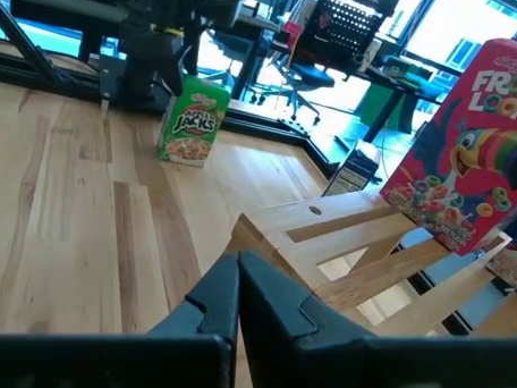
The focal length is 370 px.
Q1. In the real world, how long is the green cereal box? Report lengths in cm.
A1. approx. 12.7 cm

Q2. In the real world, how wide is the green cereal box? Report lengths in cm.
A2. approx. 7.7 cm

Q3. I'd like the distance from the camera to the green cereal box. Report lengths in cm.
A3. approx. 51.0 cm

